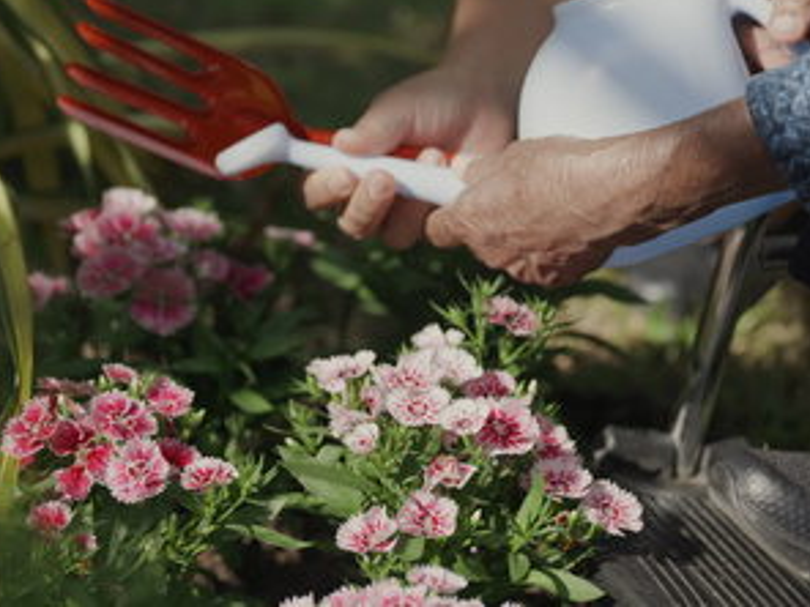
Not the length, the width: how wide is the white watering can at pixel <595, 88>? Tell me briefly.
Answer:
Just about 13.3 centimetres.
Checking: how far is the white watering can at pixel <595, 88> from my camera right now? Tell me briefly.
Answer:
Estimated at 111.3 centimetres.
